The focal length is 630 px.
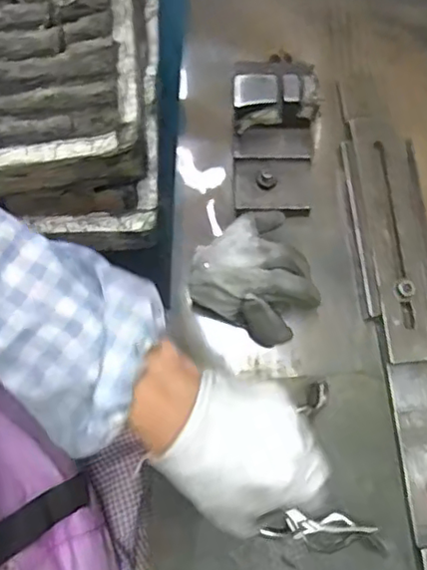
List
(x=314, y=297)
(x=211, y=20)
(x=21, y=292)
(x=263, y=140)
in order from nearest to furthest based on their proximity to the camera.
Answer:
(x=21, y=292) → (x=314, y=297) → (x=263, y=140) → (x=211, y=20)

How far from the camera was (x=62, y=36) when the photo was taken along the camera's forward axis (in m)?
0.65

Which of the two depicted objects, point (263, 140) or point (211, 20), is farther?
point (211, 20)

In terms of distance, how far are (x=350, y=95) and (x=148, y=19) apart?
31.0 centimetres

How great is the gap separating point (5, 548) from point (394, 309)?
31.7 cm

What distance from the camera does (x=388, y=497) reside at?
0.47 m

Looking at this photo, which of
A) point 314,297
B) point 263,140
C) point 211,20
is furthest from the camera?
point 211,20

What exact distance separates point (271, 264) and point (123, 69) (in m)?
0.28

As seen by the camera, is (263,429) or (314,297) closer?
(263,429)

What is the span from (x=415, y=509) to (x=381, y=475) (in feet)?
0.11

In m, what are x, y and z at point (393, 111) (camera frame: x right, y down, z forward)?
(0.154, -0.149, 0.534)

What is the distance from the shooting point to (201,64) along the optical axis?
0.56 meters

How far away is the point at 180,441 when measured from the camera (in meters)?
0.35

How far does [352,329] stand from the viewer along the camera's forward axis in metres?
0.50

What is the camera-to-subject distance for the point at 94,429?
33.9 cm

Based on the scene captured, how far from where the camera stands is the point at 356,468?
475 millimetres

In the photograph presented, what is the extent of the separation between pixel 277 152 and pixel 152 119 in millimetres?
245

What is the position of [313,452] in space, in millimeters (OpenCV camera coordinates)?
(61, 103, 386)

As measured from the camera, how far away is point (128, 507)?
1.848 feet

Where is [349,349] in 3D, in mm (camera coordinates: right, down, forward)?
(107, 51, 494)

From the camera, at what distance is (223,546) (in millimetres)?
457

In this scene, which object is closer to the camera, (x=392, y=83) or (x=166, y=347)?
(x=166, y=347)

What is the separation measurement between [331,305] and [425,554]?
0.19m
